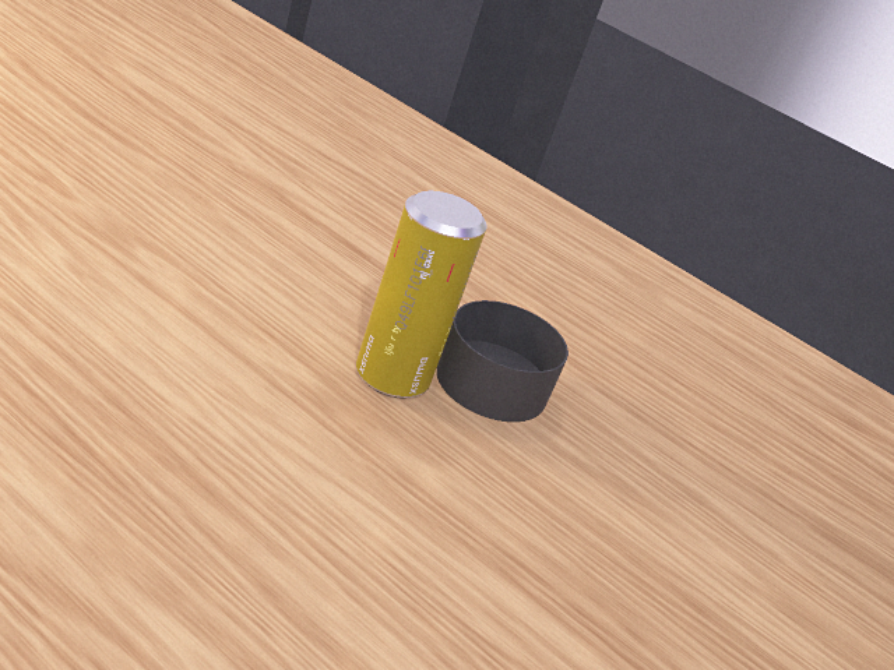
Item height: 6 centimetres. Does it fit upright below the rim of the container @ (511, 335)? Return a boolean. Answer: false
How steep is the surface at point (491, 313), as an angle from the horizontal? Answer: 90 deg
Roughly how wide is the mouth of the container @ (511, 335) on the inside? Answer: 8 centimetres
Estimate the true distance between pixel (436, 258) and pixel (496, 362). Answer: 14 centimetres
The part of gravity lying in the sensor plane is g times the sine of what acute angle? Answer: 58 deg
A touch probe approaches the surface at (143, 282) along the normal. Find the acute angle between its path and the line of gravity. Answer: 0 deg
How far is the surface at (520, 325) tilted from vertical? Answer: 0 deg
